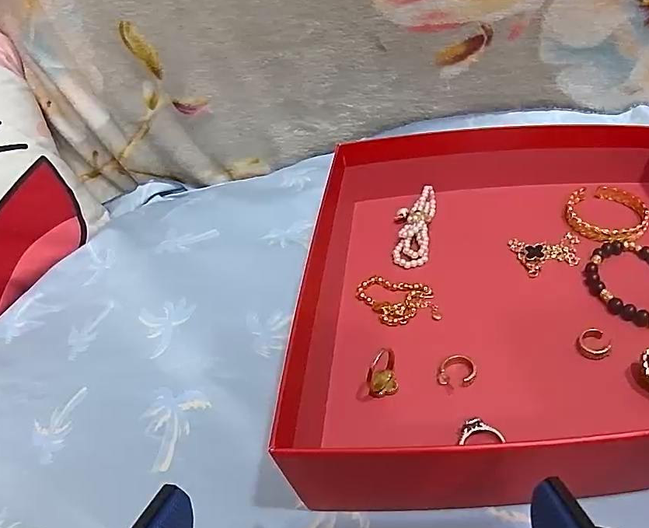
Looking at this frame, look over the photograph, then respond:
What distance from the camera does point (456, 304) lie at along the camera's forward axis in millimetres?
249

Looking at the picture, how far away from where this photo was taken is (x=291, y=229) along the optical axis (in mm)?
355

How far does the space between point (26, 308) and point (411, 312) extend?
329 mm

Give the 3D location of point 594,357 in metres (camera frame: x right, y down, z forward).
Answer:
(0.128, 0.040, 0.198)

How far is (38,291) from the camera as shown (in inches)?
14.65

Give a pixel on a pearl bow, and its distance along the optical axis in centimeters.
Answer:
[416, 229], 29.0 centimeters

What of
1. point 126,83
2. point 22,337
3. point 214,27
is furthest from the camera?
point 126,83

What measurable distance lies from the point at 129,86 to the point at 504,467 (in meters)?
0.469

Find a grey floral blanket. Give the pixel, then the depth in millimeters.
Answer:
[280,3], 368 millimeters

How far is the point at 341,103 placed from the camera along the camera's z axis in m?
0.431

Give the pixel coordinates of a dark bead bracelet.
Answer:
(632, 287)

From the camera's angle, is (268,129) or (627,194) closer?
(627,194)

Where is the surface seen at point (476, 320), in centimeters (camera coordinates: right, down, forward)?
(7.8, 2.8, 23.7)

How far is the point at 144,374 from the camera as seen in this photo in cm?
26.6

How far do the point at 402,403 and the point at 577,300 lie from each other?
0.112 meters

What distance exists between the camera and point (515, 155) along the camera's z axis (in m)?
0.312

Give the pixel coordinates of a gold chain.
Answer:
[397,302]

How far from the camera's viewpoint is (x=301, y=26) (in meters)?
0.381

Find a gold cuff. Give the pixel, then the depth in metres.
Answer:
[607,215], 0.280 metres

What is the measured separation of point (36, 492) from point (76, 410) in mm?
60

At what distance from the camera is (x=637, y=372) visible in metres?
0.186

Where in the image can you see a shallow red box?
[553, 470]

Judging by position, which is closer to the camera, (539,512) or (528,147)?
(539,512)
